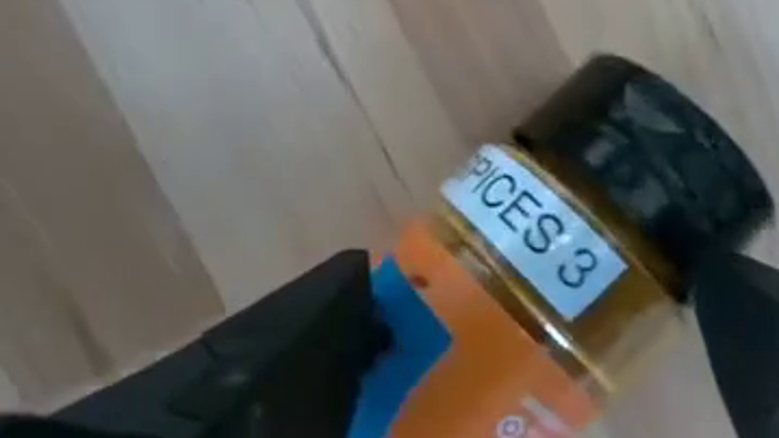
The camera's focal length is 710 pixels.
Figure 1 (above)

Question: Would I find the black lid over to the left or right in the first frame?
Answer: right

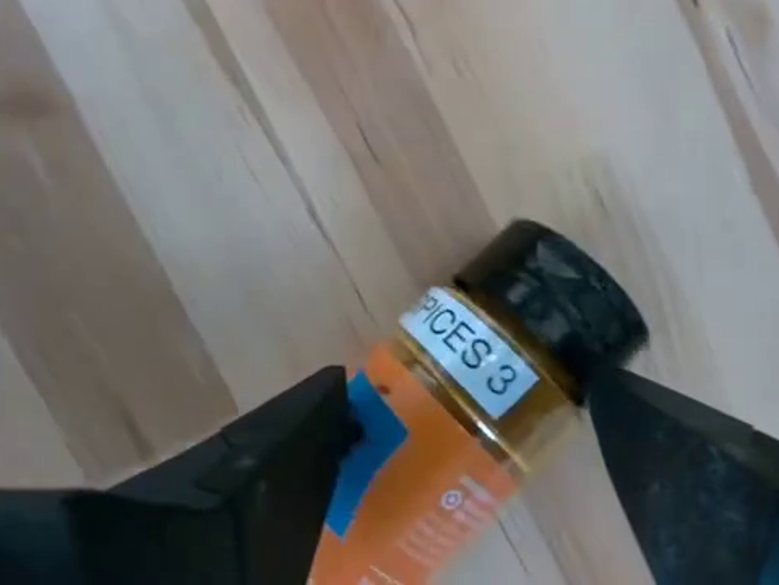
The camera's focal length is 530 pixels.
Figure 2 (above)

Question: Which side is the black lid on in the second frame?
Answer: right

